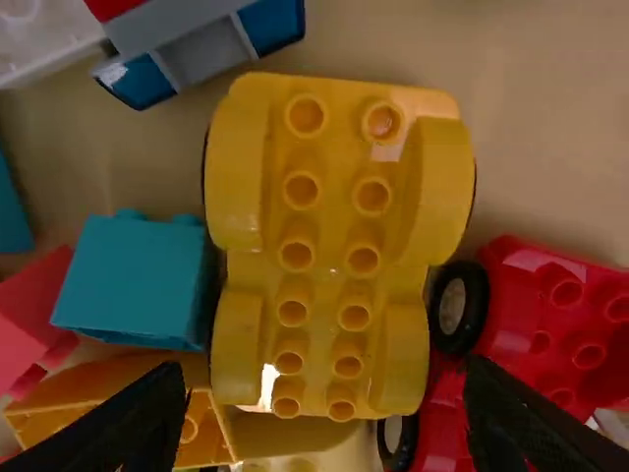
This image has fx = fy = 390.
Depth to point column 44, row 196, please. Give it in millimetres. 112 millimetres, roughly.
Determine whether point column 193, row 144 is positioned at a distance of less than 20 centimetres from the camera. Yep.
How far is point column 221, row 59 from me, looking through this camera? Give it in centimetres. It's 8.9 centimetres away.
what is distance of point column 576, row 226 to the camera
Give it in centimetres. Maybe 11.5 centimetres.
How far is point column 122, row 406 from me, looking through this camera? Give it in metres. Point column 122, row 406 sits about 0.069 metres away.
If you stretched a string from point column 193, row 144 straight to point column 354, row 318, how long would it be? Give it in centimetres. About 6.5 centimetres.
